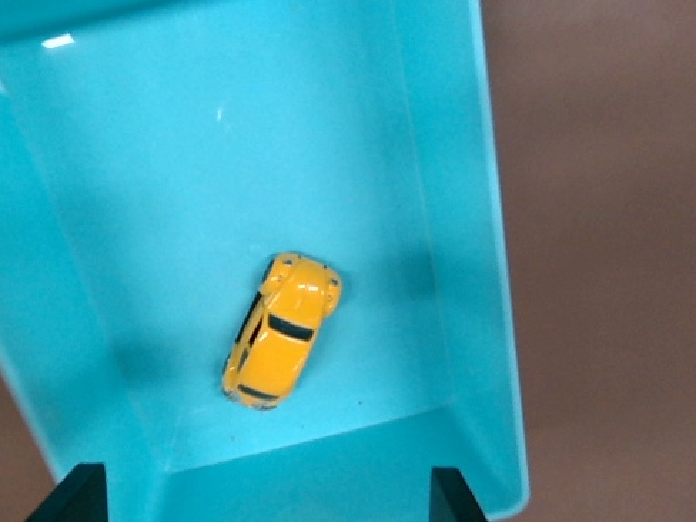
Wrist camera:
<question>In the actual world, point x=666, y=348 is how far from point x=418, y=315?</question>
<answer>7.5 inches</answer>
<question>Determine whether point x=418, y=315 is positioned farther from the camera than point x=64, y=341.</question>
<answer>Yes</answer>
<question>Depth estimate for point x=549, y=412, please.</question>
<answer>16.5 inches</answer>
